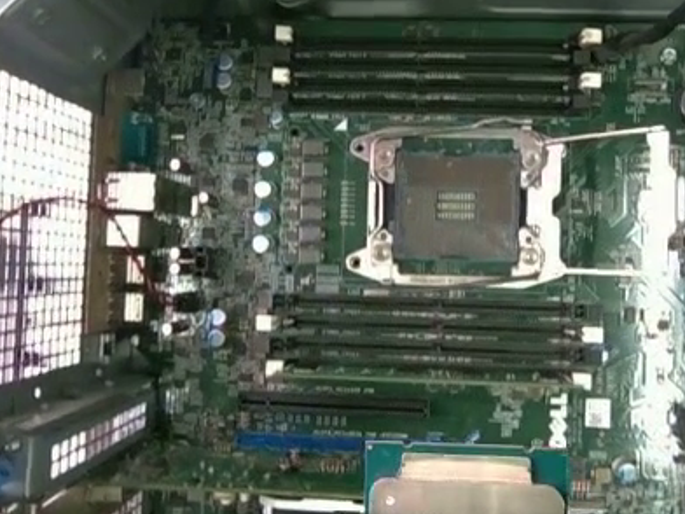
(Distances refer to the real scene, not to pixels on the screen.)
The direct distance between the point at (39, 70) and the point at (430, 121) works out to 17 cm.
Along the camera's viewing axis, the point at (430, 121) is 32 cm out.
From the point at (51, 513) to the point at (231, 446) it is 10 cm.
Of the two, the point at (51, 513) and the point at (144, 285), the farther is the point at (144, 285).
